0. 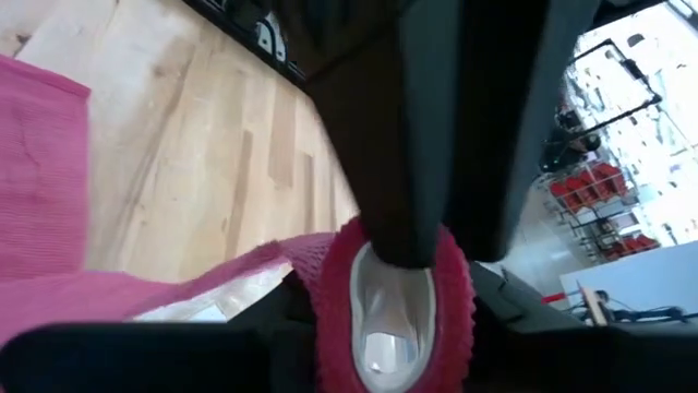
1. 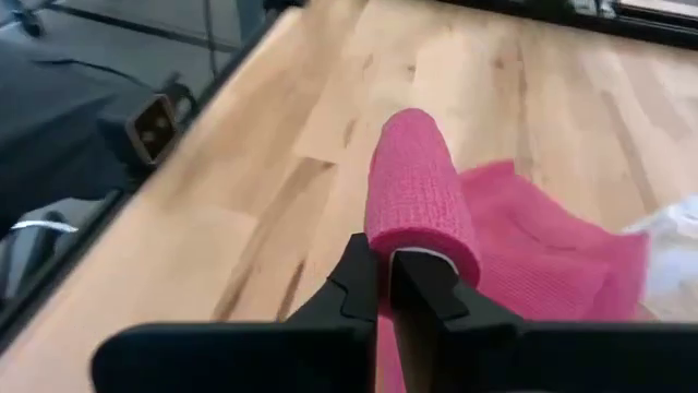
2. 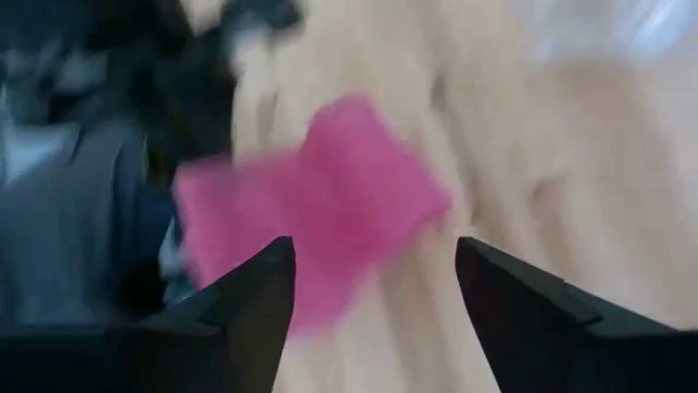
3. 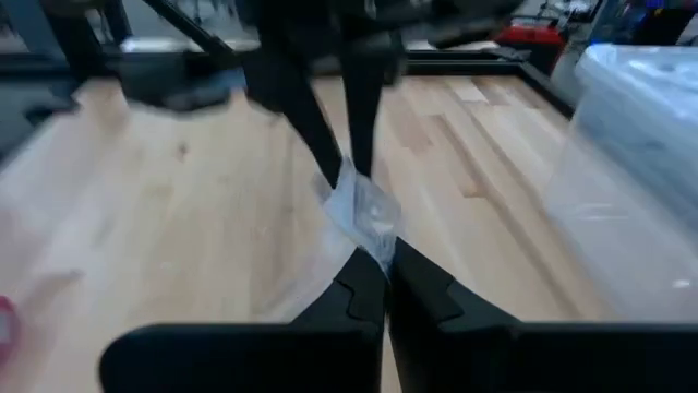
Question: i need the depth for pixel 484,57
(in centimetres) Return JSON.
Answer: {"answer_cm": 66.2}

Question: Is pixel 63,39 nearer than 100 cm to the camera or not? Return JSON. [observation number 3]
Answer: {"answer": true}

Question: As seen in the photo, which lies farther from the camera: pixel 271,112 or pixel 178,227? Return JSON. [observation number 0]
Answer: {"answer": "pixel 271,112"}

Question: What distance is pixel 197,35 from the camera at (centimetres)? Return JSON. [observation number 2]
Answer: {"answer_cm": 19.5}

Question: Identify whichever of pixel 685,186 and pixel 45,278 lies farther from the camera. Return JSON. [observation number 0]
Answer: {"answer": "pixel 685,186"}

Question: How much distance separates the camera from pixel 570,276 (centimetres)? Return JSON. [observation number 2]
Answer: {"answer_cm": 25.7}

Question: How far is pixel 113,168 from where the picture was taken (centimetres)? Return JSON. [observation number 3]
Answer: {"answer_cm": 39.3}

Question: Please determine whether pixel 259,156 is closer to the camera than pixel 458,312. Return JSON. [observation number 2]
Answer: {"answer": false}

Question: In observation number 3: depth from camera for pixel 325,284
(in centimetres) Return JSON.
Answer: {"answer_cm": 29.2}

